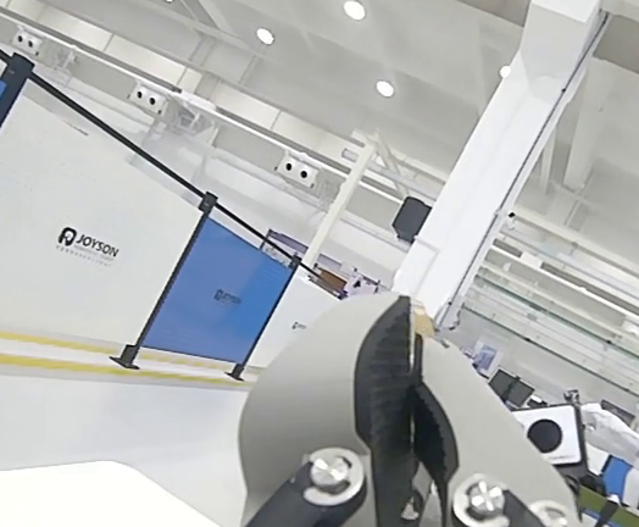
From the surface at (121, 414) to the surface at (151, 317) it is 1.16 metres.
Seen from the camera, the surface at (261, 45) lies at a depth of 8.36 metres.
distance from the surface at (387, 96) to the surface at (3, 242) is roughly 5.87 metres
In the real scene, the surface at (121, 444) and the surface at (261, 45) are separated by 6.91 metres, point to point.
